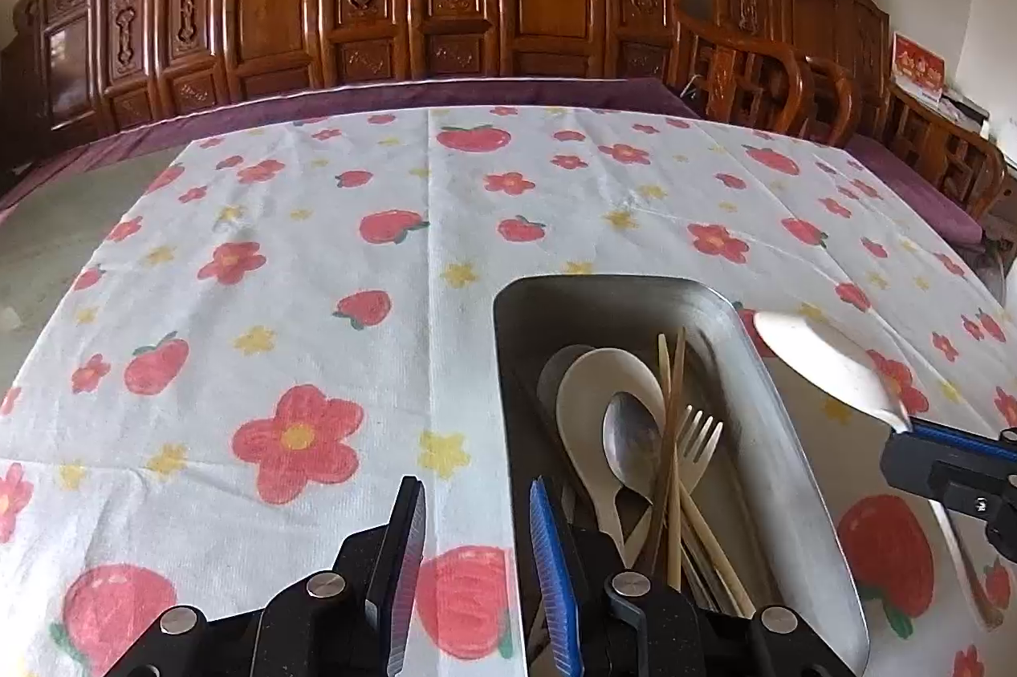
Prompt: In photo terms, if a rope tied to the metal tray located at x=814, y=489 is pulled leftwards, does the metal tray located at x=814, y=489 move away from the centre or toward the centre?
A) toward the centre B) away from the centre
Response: A)

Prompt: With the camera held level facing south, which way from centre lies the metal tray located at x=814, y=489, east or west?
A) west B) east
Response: A)

